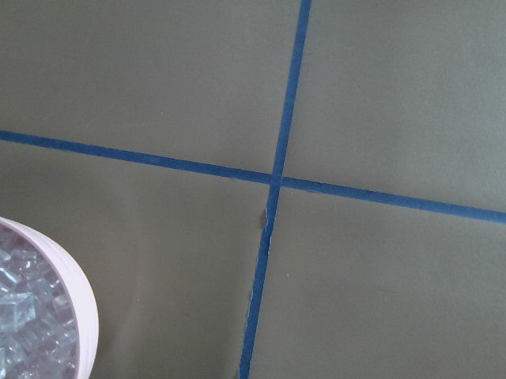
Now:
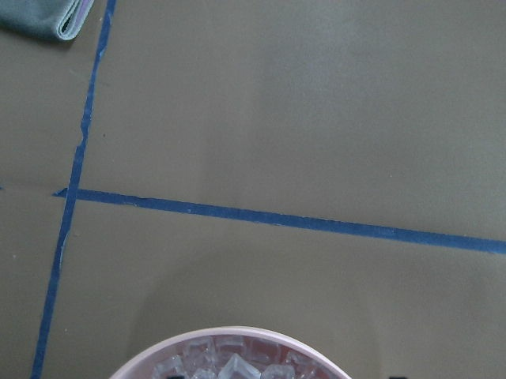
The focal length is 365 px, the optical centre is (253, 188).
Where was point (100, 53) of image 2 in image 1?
out of view
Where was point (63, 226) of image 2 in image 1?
out of view
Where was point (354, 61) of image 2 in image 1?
[174, 43]
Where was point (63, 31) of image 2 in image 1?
out of view
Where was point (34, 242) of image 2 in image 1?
out of view
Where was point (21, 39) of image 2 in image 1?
out of view
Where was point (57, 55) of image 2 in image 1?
out of view
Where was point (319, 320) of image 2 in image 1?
[124, 260]
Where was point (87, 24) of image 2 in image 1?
out of view
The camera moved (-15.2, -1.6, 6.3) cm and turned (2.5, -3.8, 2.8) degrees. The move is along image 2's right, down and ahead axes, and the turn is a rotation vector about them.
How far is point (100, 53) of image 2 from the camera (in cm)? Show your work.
Match in image 1: out of view, so can't triangulate
Depth by eye ~ 35.6 cm
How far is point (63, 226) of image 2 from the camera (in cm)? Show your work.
Match in image 1: out of view, so can't triangulate
Depth by eye ~ 33.7 cm
